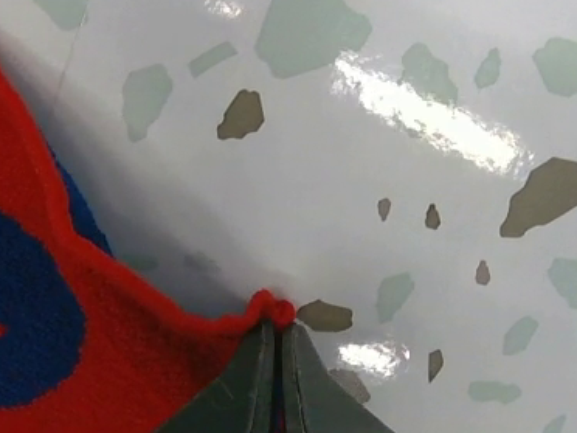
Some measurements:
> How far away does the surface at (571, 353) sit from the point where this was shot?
15.5 centimeters
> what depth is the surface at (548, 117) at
14.0 centimeters
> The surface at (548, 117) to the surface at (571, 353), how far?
6.1 centimeters
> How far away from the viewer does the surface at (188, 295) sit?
14.7 centimeters
